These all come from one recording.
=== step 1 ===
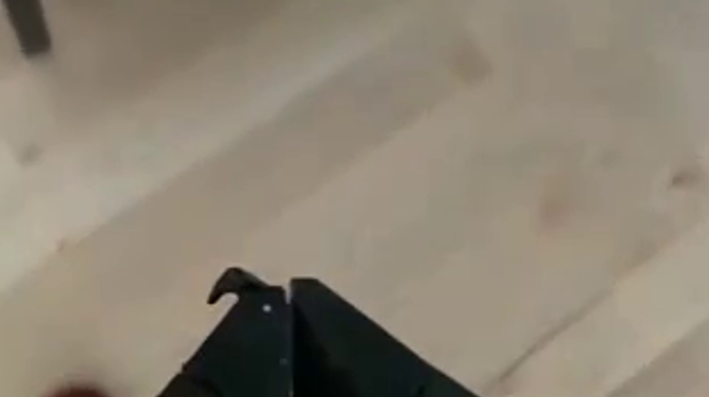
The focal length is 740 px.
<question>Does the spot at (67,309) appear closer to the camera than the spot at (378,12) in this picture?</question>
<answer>yes</answer>
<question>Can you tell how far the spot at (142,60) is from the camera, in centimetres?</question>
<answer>around 37.7 cm</answer>
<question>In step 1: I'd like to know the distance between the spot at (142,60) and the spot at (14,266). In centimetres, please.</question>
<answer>around 12.6 cm</answer>
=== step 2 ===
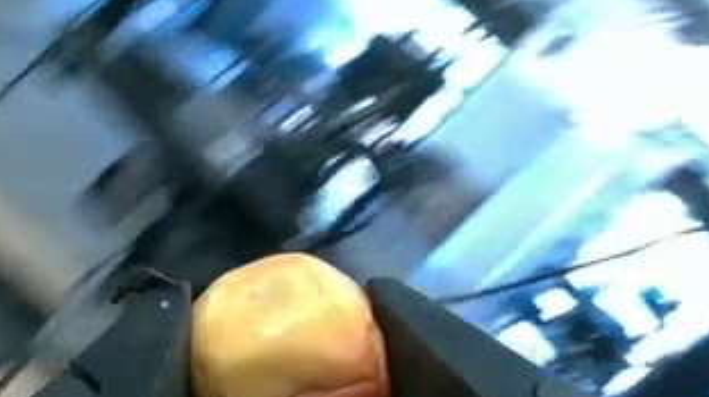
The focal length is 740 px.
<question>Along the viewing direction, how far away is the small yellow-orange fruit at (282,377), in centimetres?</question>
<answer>around 8.6 cm</answer>
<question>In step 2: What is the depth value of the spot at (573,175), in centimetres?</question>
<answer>around 433.9 cm</answer>
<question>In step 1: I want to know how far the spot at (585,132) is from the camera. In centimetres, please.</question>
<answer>around 45.2 cm</answer>
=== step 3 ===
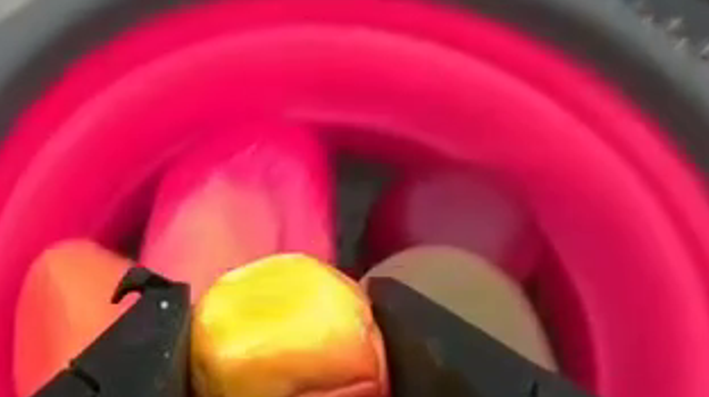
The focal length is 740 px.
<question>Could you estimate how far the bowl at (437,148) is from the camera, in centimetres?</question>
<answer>around 22.9 cm</answer>
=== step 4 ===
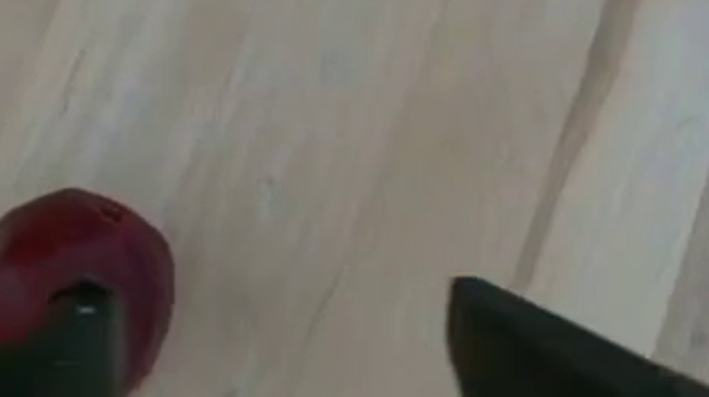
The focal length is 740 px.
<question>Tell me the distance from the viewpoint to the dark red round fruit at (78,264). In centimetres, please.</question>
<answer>around 13.6 cm</answer>
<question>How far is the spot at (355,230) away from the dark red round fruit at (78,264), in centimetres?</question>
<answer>around 7.7 cm</answer>
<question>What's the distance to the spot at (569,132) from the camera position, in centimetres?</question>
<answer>around 21.5 cm</answer>
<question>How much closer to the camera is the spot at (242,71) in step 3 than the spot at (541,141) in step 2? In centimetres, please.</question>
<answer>409.1 cm</answer>
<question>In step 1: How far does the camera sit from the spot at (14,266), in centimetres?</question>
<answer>around 34.8 cm</answer>
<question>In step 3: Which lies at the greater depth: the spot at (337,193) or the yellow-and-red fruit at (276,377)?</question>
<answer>the spot at (337,193)</answer>
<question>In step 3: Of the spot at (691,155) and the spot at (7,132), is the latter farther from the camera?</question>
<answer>no</answer>
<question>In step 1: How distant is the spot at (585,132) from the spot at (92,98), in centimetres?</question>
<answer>around 28.0 cm</answer>
